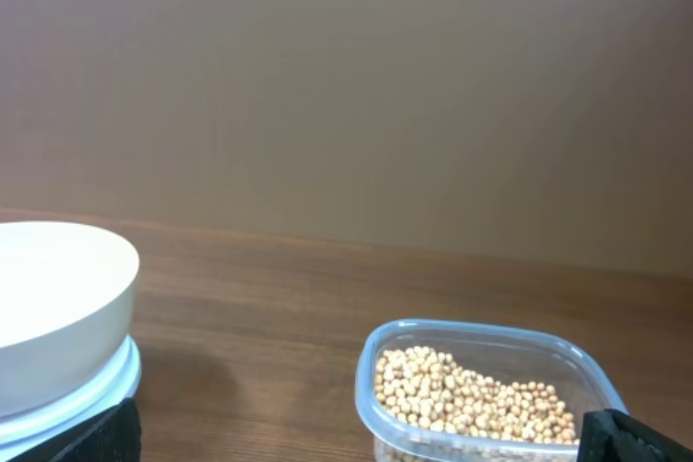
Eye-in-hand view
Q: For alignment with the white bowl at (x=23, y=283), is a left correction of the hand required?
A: yes
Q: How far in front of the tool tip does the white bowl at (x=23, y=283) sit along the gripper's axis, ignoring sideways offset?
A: Around 24.1 cm to go.
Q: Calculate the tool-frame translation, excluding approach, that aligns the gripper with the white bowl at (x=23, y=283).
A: The gripper should go 26.4 cm to the left and 9.3 cm down.
